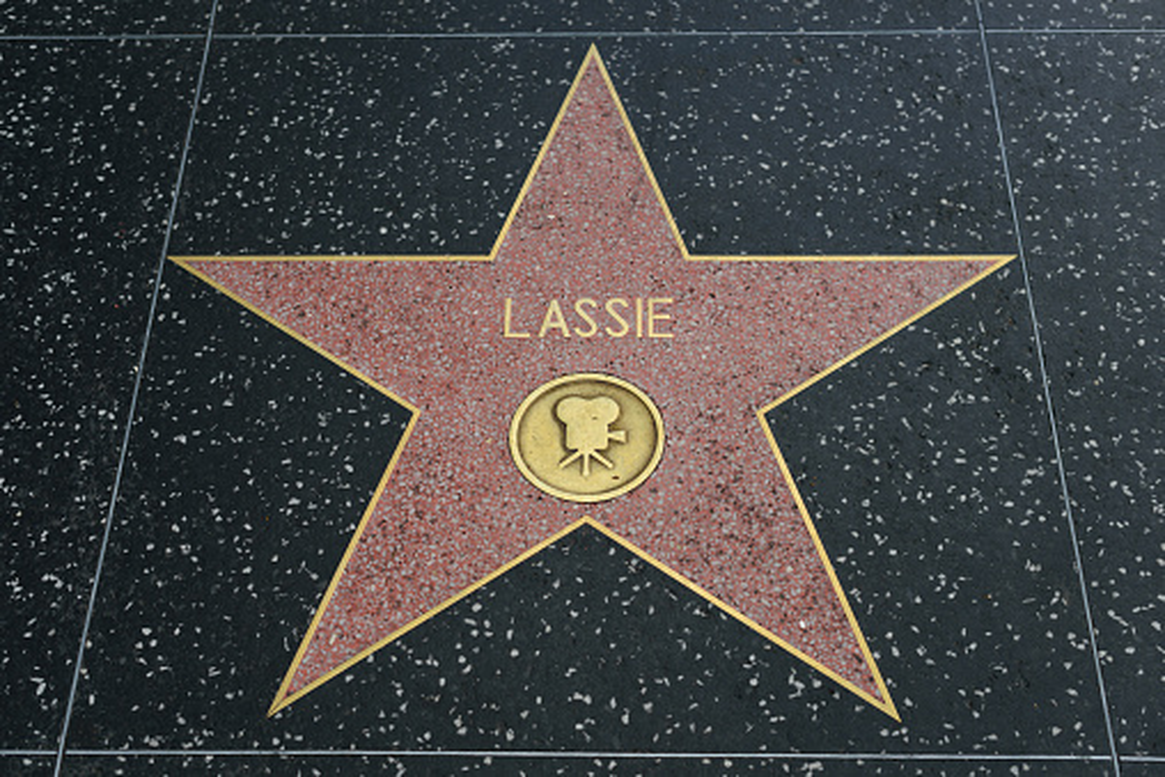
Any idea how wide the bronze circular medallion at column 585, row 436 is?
0.16m.
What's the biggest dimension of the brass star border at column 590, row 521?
0.86m.
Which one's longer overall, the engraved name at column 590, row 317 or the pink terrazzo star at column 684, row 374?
The pink terrazzo star.
